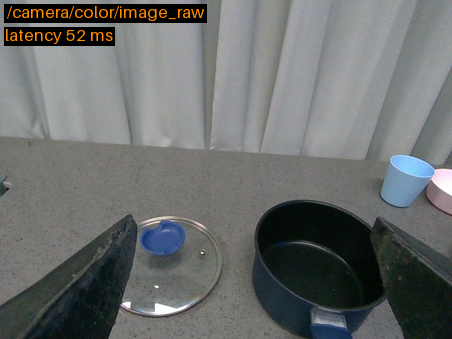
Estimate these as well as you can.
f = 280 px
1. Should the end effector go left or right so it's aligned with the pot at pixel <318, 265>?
right
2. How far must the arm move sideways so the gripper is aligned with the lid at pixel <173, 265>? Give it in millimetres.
left by 86
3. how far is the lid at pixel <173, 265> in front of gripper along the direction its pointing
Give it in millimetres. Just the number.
211
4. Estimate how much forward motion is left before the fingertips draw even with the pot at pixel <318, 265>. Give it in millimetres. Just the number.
216
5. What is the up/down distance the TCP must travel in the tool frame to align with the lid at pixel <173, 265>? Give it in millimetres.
down by 254
